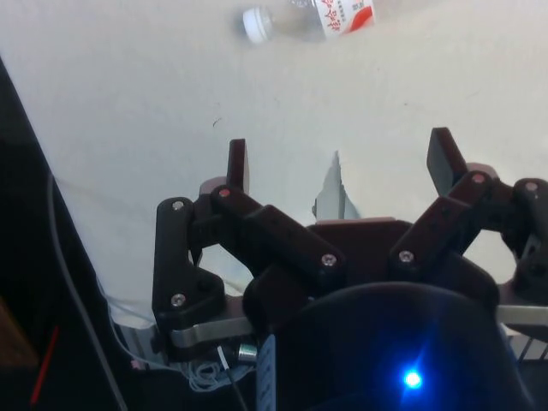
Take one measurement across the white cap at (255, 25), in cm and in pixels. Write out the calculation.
True span ≈ 2.6 cm
Opposite edges: (244, 28), (270, 22)
Span in pixels = √((270 - 244)² + (28 - 22)²) = 27 px
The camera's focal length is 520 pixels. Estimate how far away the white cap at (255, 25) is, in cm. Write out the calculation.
Depth = focal length · true span / span in pixels = 520 · 2.6 / 27 = 50.1 cm
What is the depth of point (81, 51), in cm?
57.2
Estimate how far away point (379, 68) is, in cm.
58.5
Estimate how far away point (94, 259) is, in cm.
80.5
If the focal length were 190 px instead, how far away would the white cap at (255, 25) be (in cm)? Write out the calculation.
Depth = focal length · true span / span in pixels = 190 · 2.6 / 27 = 18.3 cm
